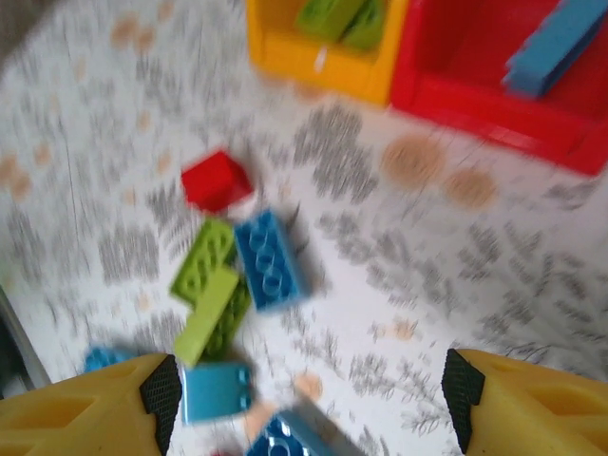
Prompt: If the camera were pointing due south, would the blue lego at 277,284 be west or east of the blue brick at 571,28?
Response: east

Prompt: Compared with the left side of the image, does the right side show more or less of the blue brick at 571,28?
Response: more

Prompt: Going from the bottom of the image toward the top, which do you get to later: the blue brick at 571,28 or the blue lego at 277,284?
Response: the blue brick

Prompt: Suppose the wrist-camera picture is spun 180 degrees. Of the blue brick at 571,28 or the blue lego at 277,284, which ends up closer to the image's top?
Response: the blue lego

